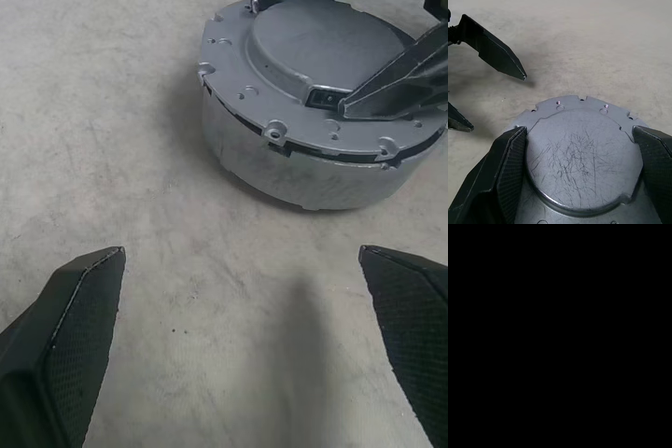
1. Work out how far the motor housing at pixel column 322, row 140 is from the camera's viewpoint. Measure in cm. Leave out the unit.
9.5
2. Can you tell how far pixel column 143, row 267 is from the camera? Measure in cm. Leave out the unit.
10.2
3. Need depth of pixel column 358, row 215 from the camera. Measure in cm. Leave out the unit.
12.1
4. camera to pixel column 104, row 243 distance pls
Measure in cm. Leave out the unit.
10.5
